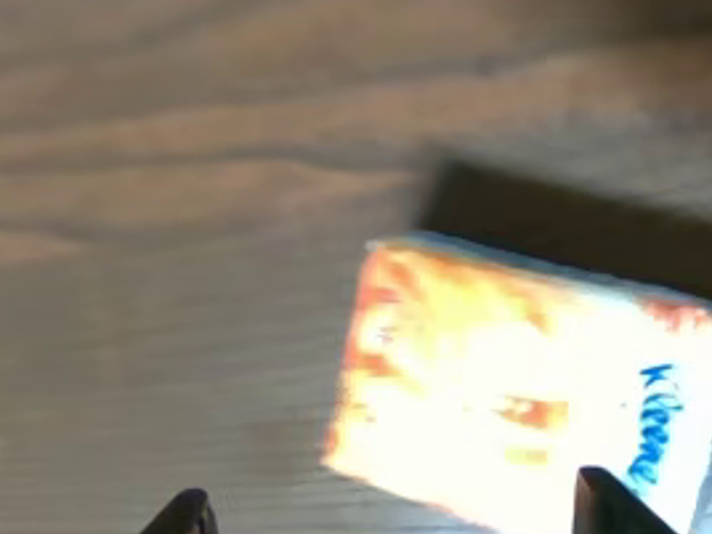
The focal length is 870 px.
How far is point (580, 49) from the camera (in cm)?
18.0
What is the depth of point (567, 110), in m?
0.183
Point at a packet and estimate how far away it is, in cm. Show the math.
Pixel: (532, 370)
Endpoints: (502, 533), (565, 269)
Size in pixels = √((565 − 502)² + (533 − 269)²) = 271 px
True size ≈ 5.3 cm
Depth = focal length × true size ÷ size in pixels = 870 × 5.3 ÷ 271 = 17.0 cm
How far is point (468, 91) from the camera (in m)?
0.191
